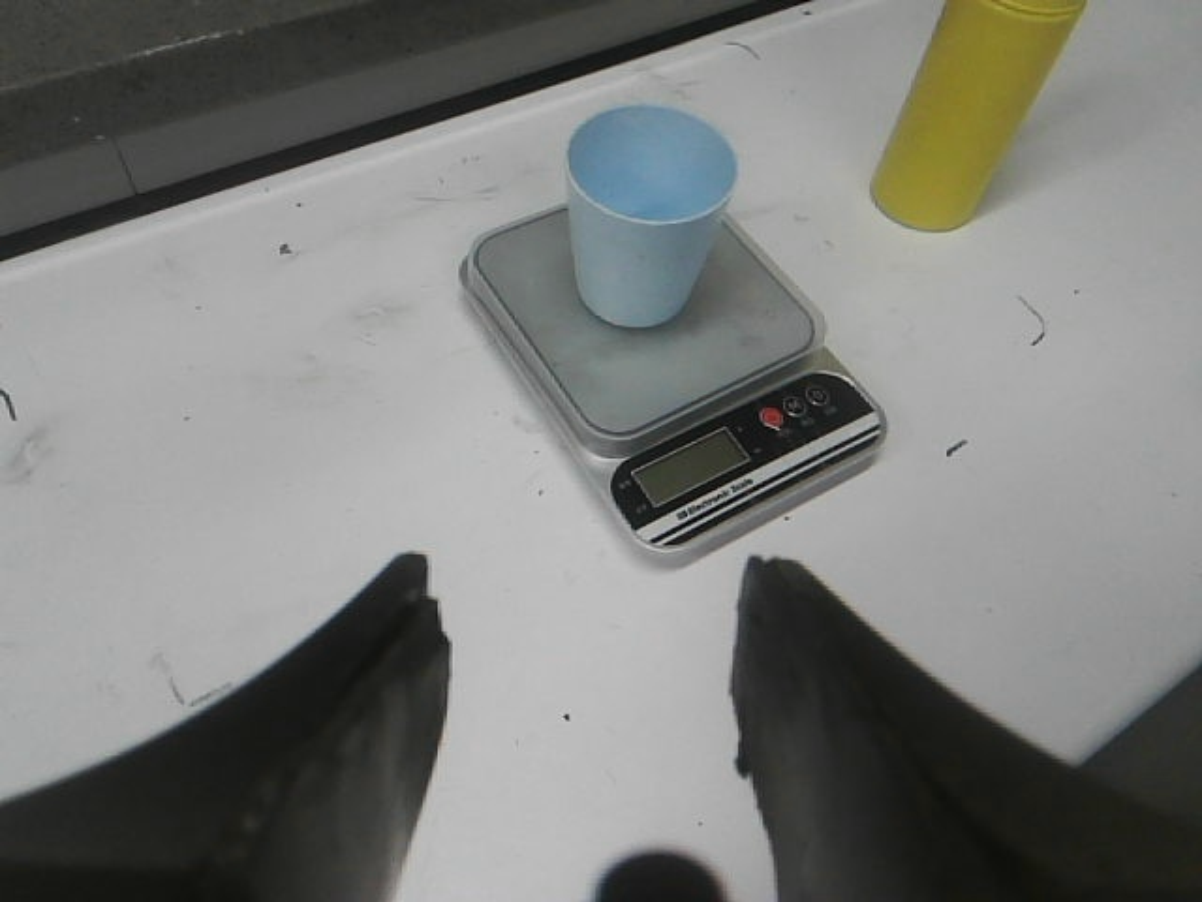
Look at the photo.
To get to the bottle, must the scale seen at 707,421 move right or left in the picture? Answer in JSON.
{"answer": "right"}
Compared with the bottle, is the cup on the right or the left in the picture? Answer in JSON.
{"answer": "left"}
Image question: is the scale seen at 707,421 up or down from the bottle? Answer in JSON.
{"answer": "down"}
Does the cup come in narrower than 100 millimetres? Answer in JSON.
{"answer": true}
Image-space vertical direction needed to move the scale seen at 707,421 onto the cup: up or down? Answer in JSON.
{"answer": "up"}
